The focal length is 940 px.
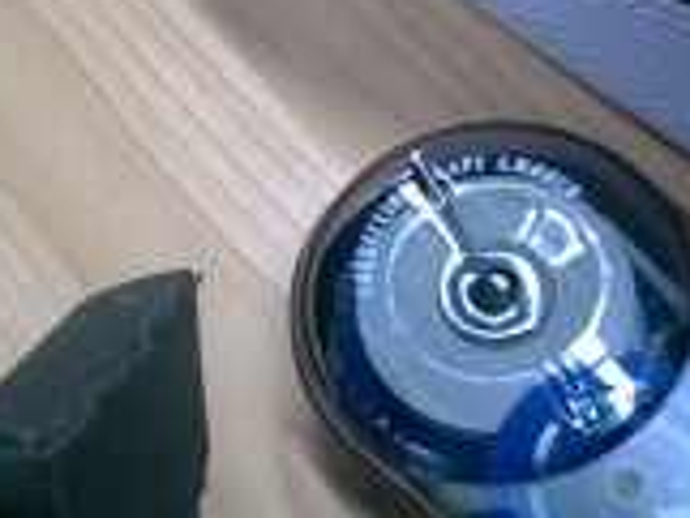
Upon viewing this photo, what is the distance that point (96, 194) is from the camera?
147mm

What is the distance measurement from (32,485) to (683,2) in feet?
0.241

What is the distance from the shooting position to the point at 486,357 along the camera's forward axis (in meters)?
0.105

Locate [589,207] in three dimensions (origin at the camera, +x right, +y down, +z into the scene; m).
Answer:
(0.029, -0.006, 0.109)

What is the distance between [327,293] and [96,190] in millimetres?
50

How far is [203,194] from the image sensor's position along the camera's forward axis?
0.143 m

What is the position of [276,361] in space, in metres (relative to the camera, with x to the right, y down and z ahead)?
(-0.009, 0.014, 0.127)

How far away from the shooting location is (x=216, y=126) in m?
0.148

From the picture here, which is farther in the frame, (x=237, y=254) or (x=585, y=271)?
(x=237, y=254)

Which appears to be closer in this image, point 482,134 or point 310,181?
point 482,134

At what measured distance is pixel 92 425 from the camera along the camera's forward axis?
7.2cm

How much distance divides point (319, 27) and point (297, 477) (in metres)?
0.074

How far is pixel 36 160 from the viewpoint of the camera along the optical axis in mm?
153

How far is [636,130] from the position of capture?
133 mm

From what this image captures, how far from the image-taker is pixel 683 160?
129 mm

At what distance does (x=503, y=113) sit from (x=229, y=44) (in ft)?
0.157

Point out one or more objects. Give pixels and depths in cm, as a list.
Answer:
- correction tape dispenser (567,430): 10.0 cm

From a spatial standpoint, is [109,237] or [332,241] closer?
[332,241]
